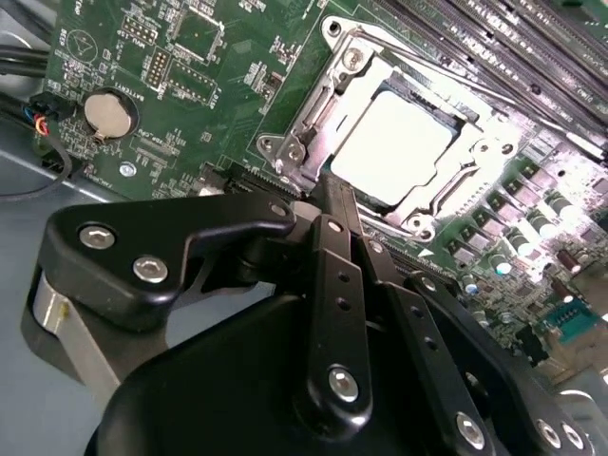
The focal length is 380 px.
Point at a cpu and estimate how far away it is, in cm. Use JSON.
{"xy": [389, 143], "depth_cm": 16.3}
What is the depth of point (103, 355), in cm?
6.4
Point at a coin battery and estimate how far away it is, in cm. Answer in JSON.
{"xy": [105, 111], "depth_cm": 16.1}
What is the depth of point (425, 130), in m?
0.159
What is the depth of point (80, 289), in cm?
6.8
